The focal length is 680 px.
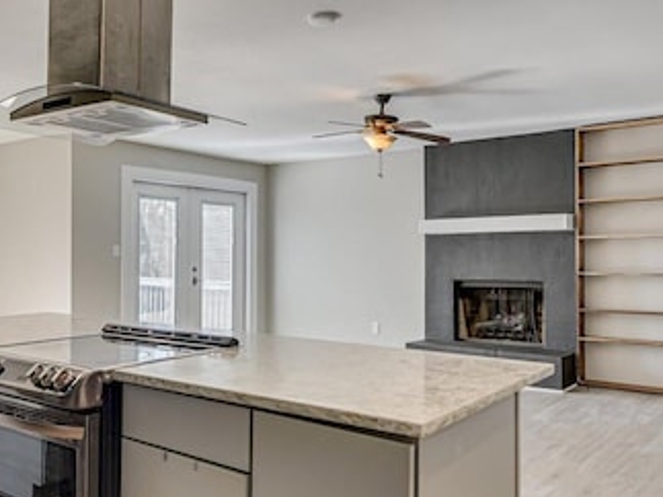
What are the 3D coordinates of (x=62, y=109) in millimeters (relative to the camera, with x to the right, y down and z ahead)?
(-967, -499, 2415)

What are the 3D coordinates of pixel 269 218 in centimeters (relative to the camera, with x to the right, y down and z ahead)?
(-81, -40, 891)

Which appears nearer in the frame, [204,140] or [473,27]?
[473,27]

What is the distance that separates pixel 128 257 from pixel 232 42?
12.8ft

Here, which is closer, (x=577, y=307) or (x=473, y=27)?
(x=473, y=27)

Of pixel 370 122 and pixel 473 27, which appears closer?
pixel 473 27

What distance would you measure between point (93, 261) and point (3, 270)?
129 cm

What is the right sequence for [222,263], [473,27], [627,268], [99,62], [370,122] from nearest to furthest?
[99,62] → [473,27] → [370,122] → [627,268] → [222,263]

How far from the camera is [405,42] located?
150 inches

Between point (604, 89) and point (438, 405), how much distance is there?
13.2 ft

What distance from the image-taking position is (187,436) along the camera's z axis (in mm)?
1945

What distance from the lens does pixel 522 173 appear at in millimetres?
6715

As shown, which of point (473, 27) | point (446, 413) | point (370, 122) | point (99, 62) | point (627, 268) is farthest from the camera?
point (627, 268)

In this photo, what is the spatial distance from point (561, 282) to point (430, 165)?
1.87 m

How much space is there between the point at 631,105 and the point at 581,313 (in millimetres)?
1964

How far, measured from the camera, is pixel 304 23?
3509mm

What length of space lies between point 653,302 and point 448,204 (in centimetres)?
218

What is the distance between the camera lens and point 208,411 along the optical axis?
1.90 metres

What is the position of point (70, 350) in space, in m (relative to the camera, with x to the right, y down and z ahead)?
(-0.95, 0.37, 2.46)

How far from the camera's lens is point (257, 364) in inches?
86.5

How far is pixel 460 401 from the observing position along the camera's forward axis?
1.69 meters

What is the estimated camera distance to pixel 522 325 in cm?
689

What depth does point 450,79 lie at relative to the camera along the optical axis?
4.62 meters
